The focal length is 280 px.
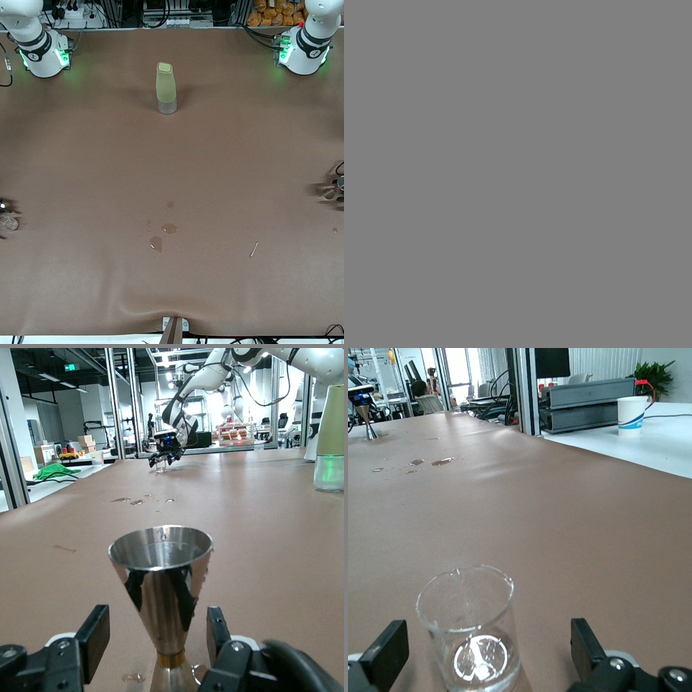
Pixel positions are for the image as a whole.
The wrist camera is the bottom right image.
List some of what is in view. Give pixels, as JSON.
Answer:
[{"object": "beaker", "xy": [470, 629]}]

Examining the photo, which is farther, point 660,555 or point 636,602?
point 660,555

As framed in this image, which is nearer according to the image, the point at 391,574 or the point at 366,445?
the point at 391,574

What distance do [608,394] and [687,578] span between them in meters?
0.70

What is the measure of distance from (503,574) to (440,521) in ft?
0.47

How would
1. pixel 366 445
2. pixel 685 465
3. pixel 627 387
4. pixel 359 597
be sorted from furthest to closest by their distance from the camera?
pixel 366 445 → pixel 627 387 → pixel 685 465 → pixel 359 597

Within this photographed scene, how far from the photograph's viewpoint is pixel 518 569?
243 millimetres

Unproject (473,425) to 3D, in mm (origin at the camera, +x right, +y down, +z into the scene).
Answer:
(-173, -353, 1031)

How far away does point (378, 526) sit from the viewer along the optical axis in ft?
1.15

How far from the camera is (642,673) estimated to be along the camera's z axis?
10.6 centimetres

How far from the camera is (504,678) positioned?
15.1 cm

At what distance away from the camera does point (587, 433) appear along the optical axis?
77.2cm

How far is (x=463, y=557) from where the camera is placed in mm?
268

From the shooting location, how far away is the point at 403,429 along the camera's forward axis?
118.8cm

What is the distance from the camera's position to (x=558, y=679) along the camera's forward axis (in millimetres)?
153

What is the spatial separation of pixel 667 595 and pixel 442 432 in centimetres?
94.6

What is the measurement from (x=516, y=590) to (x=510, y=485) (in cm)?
24.0

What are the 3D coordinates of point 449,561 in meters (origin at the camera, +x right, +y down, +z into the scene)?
(-0.067, 0.040, 0.264)
